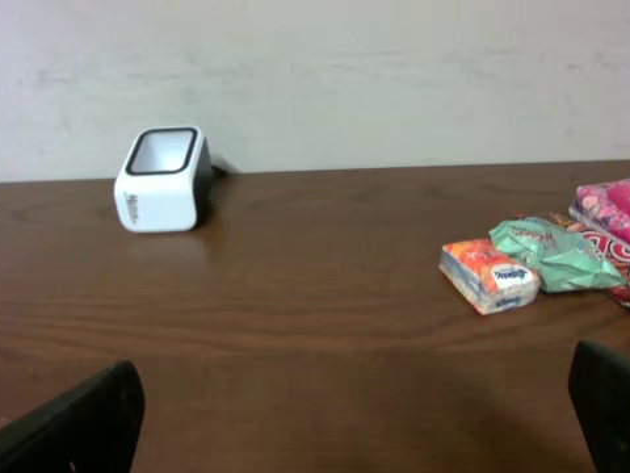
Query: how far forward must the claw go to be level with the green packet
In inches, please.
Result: Approximately 9.5 inches
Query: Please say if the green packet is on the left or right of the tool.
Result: Right
